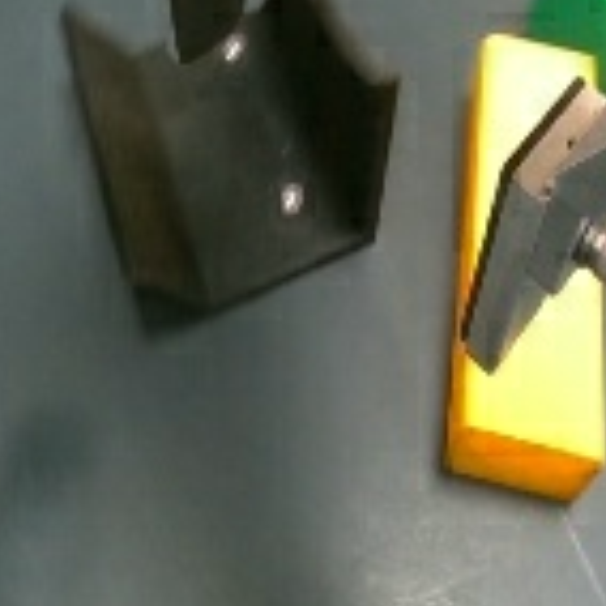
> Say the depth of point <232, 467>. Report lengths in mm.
about 254 mm
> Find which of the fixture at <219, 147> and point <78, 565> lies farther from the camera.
the fixture at <219, 147>
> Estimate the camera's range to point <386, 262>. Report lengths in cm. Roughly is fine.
about 29 cm
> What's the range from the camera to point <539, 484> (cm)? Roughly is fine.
about 24 cm
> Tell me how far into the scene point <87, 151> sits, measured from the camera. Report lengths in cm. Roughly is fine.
about 31 cm
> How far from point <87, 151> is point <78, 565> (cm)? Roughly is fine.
about 15 cm
